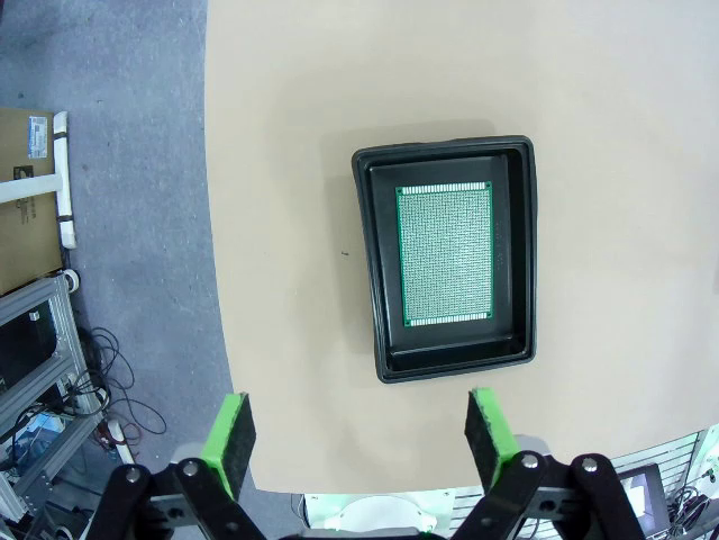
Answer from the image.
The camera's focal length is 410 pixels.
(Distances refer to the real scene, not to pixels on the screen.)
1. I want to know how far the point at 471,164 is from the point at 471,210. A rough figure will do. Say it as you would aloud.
four centimetres
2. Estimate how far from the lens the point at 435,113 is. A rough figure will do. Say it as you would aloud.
thirty centimetres
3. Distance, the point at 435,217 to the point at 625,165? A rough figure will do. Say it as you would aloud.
nineteen centimetres
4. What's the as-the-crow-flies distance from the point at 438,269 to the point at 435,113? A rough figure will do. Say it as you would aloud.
thirteen centimetres
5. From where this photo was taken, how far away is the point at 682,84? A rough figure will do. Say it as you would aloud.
twenty-eight centimetres
